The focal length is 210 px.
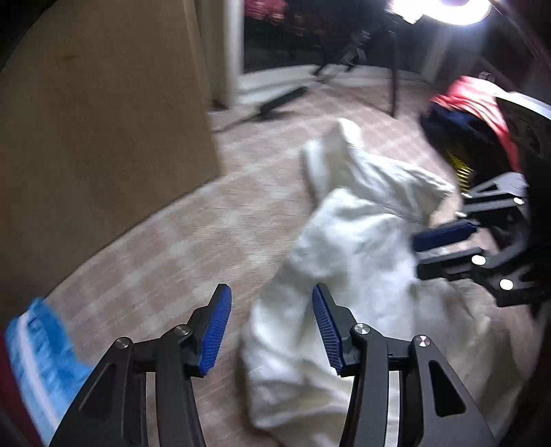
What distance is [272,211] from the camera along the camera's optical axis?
22.2 cm

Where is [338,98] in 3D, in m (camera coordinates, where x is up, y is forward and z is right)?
(0.268, 0.353, 0.131)

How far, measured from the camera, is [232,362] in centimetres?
14.9

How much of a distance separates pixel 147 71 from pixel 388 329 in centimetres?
29.7

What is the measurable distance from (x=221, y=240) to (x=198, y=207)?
4.8cm

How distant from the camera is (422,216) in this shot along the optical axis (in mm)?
201

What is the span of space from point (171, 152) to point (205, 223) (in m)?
0.082

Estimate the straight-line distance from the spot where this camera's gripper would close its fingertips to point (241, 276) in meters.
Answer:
0.065

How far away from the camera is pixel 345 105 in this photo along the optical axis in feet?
1.128

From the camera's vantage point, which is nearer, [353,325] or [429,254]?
[353,325]

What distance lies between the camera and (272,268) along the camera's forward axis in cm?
19.4

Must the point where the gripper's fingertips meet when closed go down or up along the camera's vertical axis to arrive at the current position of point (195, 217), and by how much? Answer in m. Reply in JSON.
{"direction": "up", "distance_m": 0.049}

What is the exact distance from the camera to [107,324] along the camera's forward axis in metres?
0.144

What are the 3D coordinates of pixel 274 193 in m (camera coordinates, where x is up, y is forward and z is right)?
(0.041, 0.232, 0.002)

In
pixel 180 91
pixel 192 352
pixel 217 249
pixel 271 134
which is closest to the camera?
pixel 192 352

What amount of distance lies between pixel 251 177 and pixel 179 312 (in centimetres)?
16.5

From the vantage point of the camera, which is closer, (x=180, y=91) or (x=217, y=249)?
(x=180, y=91)

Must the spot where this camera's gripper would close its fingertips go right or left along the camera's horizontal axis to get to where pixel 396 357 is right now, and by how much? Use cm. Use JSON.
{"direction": "right", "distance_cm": 4.6}

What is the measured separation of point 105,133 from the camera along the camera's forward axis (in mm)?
129

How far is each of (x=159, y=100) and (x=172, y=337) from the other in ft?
0.581

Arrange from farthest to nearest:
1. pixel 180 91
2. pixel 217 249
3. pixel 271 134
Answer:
1. pixel 271 134
2. pixel 217 249
3. pixel 180 91

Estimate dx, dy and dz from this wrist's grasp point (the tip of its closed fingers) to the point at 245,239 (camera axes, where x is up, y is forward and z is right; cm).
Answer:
(2.6, 7.5, -2.7)

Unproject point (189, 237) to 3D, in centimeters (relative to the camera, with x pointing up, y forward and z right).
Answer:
(-0.7, 20.1, -8.4)

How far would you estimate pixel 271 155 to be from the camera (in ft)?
0.849

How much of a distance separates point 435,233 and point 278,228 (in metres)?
0.164

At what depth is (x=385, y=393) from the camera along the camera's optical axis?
0.041 m

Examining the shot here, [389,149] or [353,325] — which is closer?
[353,325]
